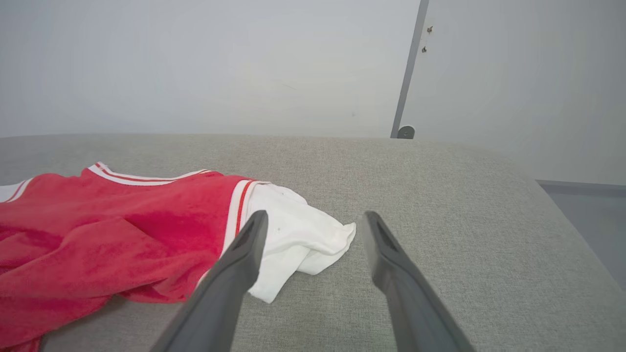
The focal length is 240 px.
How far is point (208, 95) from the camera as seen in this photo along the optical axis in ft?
1.789

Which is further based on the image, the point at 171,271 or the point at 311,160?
the point at 311,160

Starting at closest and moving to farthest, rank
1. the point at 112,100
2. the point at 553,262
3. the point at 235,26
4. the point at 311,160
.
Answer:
the point at 553,262 → the point at 311,160 → the point at 235,26 → the point at 112,100

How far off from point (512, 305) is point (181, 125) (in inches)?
26.51

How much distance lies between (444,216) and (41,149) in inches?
24.63

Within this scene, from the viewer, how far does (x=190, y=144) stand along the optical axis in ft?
1.242

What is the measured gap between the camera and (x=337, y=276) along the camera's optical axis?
0.692 feet

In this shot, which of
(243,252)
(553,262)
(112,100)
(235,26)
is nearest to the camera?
(243,252)

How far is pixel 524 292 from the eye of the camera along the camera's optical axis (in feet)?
0.656

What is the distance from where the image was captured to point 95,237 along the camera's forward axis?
0.181m

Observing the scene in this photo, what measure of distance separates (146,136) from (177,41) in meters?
0.211

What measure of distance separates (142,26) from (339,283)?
1.893ft

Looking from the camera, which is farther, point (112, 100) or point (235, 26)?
point (112, 100)

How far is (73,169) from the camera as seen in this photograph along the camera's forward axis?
335mm

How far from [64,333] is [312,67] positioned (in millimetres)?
509

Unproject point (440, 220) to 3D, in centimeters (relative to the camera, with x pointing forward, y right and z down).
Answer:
(25.8, 13.7, 4.8)

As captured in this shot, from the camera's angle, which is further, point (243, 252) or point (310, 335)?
point (310, 335)

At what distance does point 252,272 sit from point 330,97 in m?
0.501

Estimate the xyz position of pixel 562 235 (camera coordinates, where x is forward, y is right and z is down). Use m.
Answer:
(0.249, 0.267, 0.064)

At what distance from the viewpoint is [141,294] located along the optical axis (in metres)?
0.190

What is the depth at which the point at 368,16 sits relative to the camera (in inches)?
17.04

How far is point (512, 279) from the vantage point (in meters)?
0.209

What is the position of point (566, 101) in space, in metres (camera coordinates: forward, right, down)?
(0.562, 0.617, -0.180)
